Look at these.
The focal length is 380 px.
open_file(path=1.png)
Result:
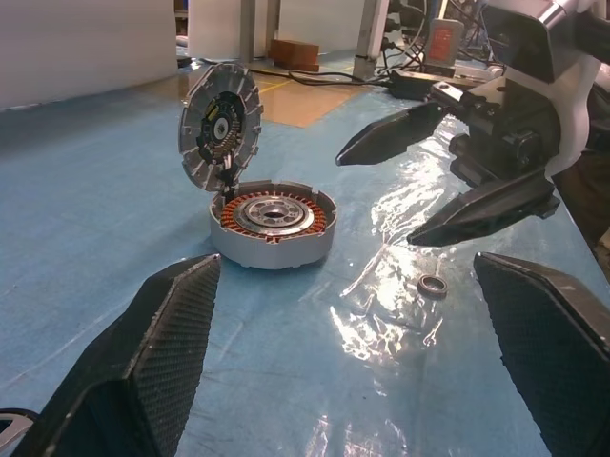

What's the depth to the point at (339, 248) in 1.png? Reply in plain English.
Roughly 293mm.
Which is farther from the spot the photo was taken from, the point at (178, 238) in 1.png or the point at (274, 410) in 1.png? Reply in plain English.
It would be the point at (178, 238) in 1.png.
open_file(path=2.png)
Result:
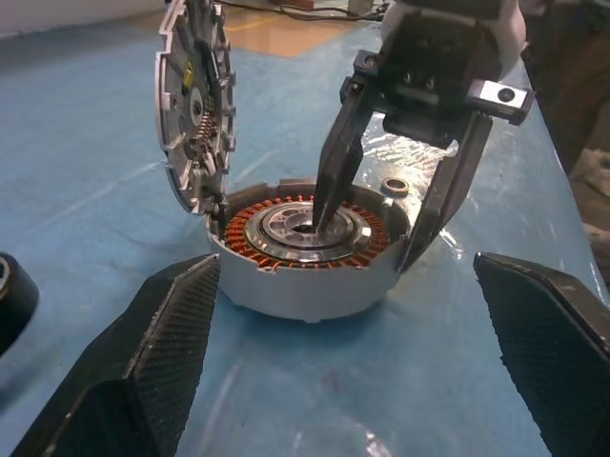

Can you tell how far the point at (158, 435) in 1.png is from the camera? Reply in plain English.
That's 65mm.
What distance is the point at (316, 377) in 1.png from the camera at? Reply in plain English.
It's about 190mm away.
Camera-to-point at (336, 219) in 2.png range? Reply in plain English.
The depth is 190mm.
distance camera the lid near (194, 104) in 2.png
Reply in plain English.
147mm or so.
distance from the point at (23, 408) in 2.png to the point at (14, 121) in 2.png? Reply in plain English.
It's about 288mm.
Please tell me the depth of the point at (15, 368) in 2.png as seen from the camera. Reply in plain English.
About 141mm.
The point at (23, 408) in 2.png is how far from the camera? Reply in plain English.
130mm.
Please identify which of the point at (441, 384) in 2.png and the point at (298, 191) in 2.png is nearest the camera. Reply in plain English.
Closer: the point at (441, 384) in 2.png
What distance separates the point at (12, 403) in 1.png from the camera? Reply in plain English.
Roughly 162mm.
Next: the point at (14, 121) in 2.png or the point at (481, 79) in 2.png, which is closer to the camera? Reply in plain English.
Going with the point at (481, 79) in 2.png.
